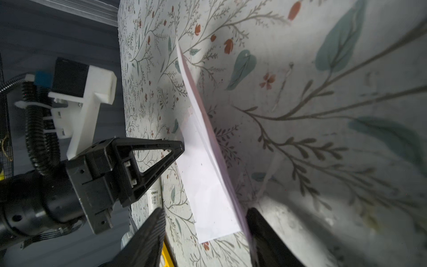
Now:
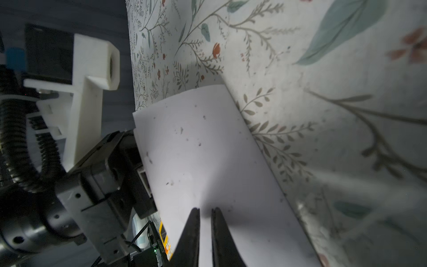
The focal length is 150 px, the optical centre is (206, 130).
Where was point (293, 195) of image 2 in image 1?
[233, 176]
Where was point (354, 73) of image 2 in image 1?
[249, 95]
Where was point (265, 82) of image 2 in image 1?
[213, 101]
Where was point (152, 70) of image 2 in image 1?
[140, 94]
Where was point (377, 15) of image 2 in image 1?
[253, 65]
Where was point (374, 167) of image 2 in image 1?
[263, 147]
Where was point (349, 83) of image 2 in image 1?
[248, 100]
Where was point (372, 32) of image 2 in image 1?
[253, 73]
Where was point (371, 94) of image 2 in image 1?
[257, 106]
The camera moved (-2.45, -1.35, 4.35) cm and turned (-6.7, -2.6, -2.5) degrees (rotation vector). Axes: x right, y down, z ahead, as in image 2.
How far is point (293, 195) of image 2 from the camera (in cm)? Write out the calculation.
Same point in image 1: (233, 176)
Lens distortion: small
Corrected for the turn = (233, 176) rotated by (6.7, 2.6, 2.5) degrees = (238, 159)
Parallax in x = 238 − 293 = -55 px
Pixels from centre = 238 − 206 = 32 px
Depth = (focal length × move right − pixels from centre × move ahead) ÷ parallax = (150 × (-2.45) − 32 × 4.35) ÷ (-55) = (-367.5 − 139.2) ÷ (-55) = -506.7 ÷ (-55) = 9.2 cm
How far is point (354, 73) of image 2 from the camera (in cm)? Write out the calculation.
Same point in image 1: (249, 95)
Lens distortion: small
Corrected for the turn = (249, 95) rotated by (6.7, 2.6, 2.5) degrees = (260, 77)
Parallax in x = 260 − 354 = -94 px
Pixels from centre = 260 − 206 = 54 px
Depth = (focal length × move right − pixels from centre × move ahead) ÷ parallax = (150 × (-2.45) − 54 × 4.35) ÷ (-94) = (-367.5 − 234.9) ÷ (-94) = -602.4 ÷ (-94) = 6.4 cm
